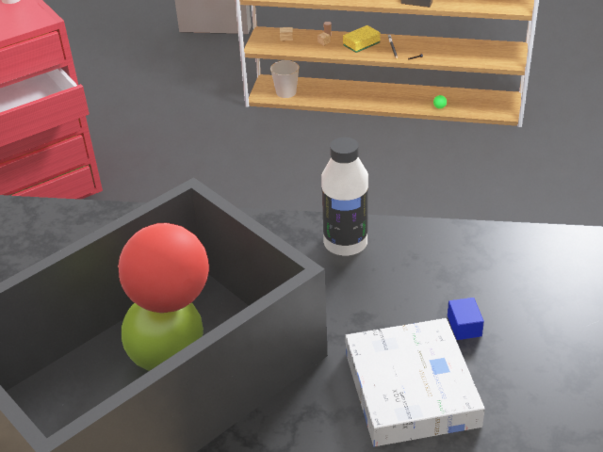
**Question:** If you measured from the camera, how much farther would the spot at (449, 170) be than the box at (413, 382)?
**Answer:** Approximately 1.676 metres

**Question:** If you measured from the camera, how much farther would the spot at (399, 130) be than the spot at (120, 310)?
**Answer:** Approximately 1.731 metres

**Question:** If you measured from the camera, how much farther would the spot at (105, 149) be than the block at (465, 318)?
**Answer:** Approximately 1.756 metres

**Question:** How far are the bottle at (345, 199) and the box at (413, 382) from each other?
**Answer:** Approximately 0.226 metres

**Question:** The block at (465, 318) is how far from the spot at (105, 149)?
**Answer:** Approximately 1.929 metres

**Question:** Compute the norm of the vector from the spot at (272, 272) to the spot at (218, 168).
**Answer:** Approximately 1.711 metres

